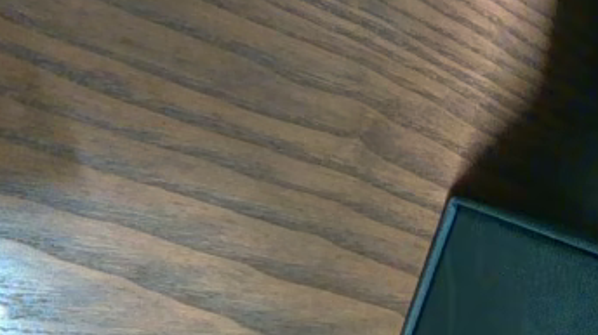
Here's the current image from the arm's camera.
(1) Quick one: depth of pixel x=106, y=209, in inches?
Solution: 6.0 in.
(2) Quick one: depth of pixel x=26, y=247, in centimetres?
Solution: 14.4 cm.
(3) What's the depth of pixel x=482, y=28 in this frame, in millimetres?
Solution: 196 mm.
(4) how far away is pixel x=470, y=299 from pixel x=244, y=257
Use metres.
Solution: 0.079 m.
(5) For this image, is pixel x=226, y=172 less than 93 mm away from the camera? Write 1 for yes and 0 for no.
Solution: 0
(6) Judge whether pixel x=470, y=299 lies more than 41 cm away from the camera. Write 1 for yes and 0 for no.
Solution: 0
